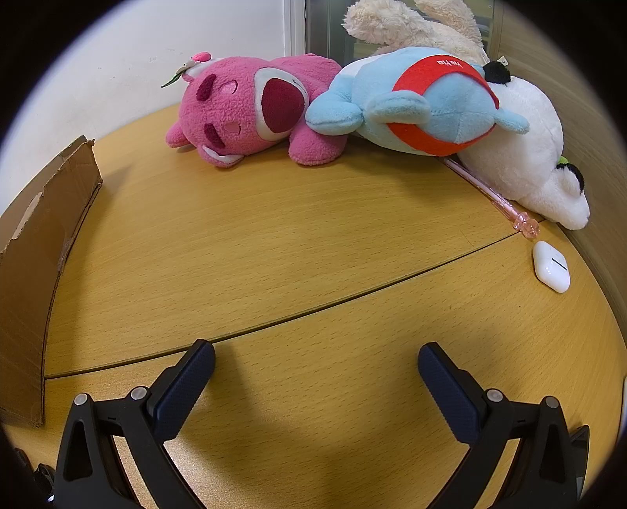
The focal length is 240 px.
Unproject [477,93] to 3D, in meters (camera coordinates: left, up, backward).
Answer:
(-0.127, 0.139, -0.118)

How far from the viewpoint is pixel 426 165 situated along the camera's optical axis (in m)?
0.213

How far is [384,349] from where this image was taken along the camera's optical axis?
0.110 metres

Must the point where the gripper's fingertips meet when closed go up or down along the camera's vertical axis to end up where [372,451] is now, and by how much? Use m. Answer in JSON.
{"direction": "down", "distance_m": 0.044}

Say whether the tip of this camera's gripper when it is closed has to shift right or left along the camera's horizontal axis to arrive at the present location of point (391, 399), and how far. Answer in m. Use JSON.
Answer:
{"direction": "right", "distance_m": 0.034}

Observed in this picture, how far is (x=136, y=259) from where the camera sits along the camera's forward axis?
139mm

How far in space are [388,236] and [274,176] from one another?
0.105 m

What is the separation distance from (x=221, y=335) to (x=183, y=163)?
0.206 metres

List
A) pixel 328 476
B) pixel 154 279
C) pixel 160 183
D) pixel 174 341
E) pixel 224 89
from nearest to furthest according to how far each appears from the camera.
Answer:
pixel 328 476 < pixel 174 341 < pixel 154 279 < pixel 224 89 < pixel 160 183

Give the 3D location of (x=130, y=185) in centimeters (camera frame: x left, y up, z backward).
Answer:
(20.8, 9.5, -19.9)

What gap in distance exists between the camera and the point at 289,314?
12.1 centimetres

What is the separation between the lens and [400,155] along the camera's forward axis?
0.223 metres

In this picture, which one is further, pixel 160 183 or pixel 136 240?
pixel 160 183

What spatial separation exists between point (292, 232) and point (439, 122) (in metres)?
0.139

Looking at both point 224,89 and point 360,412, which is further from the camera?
point 224,89

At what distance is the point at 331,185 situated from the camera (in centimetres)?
18.1

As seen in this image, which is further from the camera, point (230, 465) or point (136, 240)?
point (136, 240)

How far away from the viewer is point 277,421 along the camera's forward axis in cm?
9.1

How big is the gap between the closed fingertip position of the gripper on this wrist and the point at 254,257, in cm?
5.8

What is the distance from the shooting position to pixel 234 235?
14.7 centimetres

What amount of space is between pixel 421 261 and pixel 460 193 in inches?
4.20

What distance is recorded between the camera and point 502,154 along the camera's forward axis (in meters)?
0.169

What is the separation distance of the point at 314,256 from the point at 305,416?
0.087 meters

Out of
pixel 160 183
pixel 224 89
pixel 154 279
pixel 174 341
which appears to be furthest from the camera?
pixel 160 183

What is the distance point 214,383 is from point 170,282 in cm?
6.9

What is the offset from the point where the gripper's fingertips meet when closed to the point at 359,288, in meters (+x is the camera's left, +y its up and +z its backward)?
(-0.023, 0.026, 0.000)

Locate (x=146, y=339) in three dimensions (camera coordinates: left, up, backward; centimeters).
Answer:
(9.6, -3.9, -10.8)
